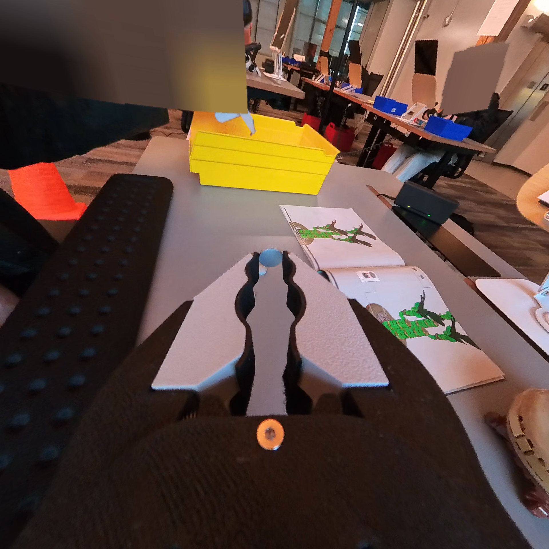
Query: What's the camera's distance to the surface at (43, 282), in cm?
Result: 21.9
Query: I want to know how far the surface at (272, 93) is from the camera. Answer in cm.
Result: 148.6
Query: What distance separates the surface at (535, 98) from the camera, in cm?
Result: 482.7
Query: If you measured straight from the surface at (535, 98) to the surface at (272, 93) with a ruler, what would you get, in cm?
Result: 688.8
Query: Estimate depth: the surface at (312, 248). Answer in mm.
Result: 382
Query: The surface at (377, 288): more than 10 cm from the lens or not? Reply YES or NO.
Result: YES
